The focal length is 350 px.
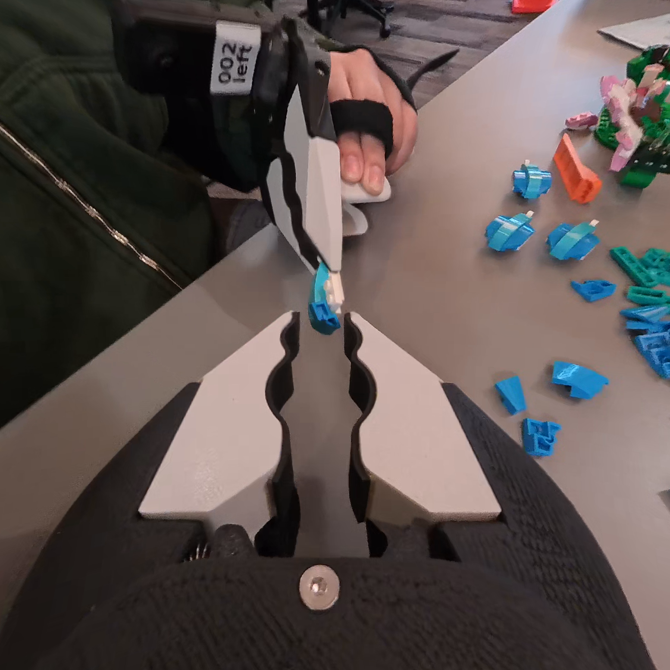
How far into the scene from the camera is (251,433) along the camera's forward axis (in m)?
0.078

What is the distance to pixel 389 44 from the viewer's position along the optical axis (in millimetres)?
2366

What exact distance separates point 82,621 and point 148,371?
0.161 metres

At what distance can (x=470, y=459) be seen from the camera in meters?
0.074

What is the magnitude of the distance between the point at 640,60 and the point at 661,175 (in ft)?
0.350

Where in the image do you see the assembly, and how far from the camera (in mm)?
(323, 304), 160 mm

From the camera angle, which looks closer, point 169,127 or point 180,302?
point 180,302

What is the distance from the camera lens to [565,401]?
17.3cm

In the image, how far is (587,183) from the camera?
25.0 cm

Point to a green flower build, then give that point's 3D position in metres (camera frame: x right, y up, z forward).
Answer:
(648,134), at (0.196, 0.125, 0.231)

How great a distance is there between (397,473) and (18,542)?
178mm

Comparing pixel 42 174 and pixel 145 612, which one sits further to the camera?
pixel 42 174

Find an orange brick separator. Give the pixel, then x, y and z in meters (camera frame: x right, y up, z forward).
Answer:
[576, 174], at (0.172, 0.113, 0.260)

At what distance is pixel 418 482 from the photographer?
0.225ft

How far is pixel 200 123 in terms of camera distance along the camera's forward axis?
0.325 meters

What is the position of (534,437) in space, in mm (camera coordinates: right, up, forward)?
(88, -46, 157)

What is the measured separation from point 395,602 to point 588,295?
21.7 cm

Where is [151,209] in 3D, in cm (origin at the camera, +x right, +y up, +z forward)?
(-14.2, 9.5, 26.5)

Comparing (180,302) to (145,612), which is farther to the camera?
(180,302)

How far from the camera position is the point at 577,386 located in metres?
0.169
